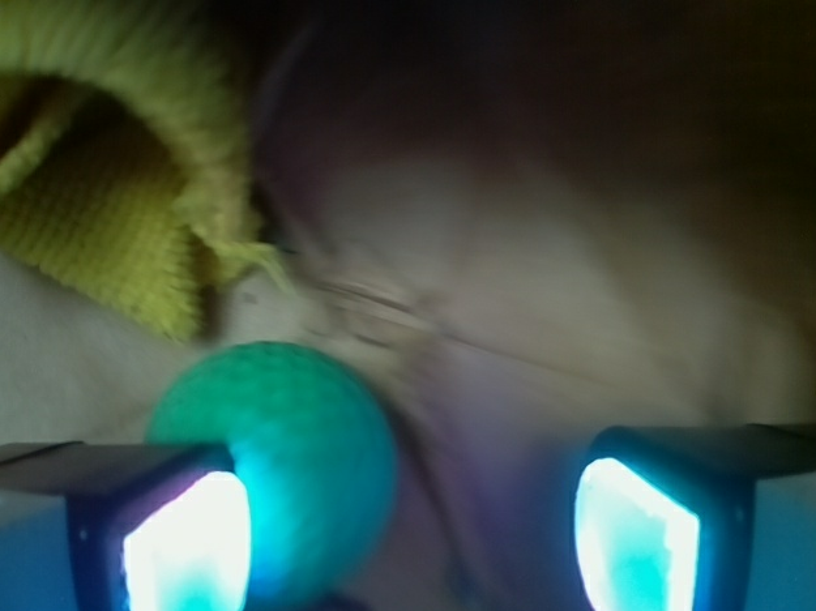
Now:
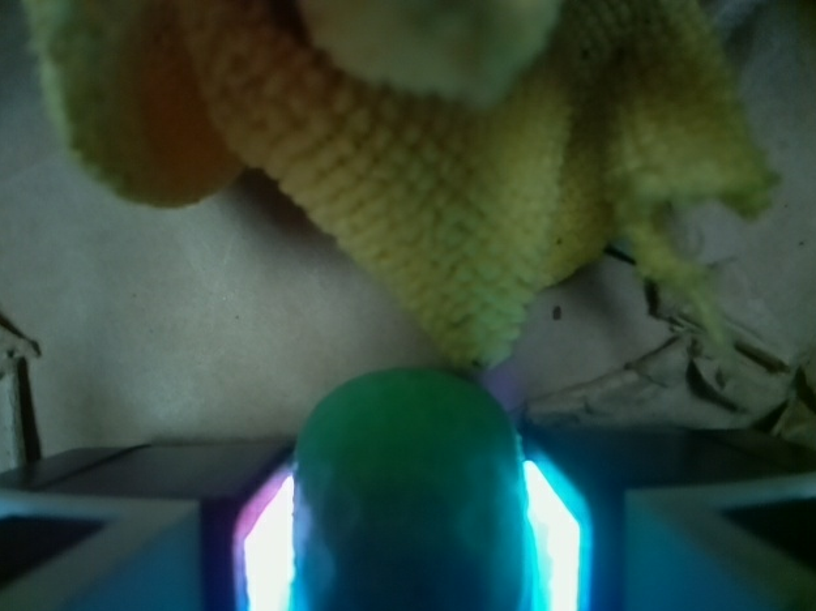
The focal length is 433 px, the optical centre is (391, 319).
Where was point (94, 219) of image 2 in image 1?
out of view
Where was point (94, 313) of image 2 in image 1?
out of view
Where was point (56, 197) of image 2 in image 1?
out of view
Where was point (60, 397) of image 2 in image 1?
out of view
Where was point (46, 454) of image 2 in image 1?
out of view
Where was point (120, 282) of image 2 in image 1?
out of view
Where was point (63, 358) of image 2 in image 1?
out of view
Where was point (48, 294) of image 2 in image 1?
out of view
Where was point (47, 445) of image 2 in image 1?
out of view
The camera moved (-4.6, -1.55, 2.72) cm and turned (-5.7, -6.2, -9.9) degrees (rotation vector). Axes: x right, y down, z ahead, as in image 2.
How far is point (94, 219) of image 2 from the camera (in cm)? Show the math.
In image 1: out of view, so can't triangulate
Estimated depth ≈ 6.2 cm
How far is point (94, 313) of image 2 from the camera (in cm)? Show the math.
In image 1: out of view, so can't triangulate
Estimated depth ≈ 6.3 cm
